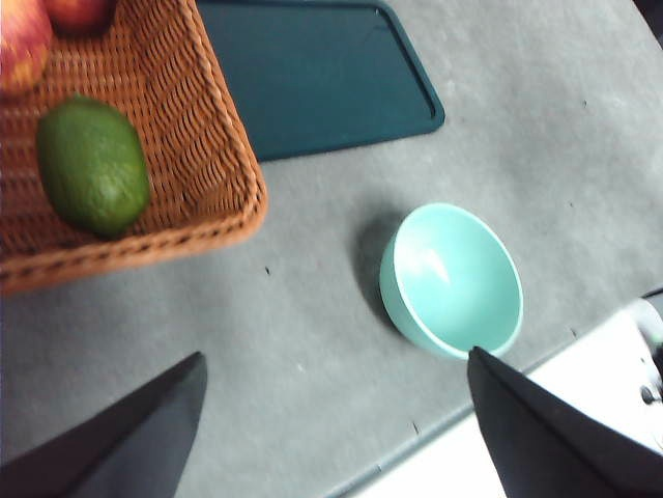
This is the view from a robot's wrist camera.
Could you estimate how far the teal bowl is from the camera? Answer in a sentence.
From where the picture was taken, the teal bowl is about 40.8 centimeters away.
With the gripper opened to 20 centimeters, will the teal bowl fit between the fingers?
Yep
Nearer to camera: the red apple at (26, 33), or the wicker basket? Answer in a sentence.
Comparing the red apple at (26, 33) with the wicker basket, the nearer to the camera is the red apple.
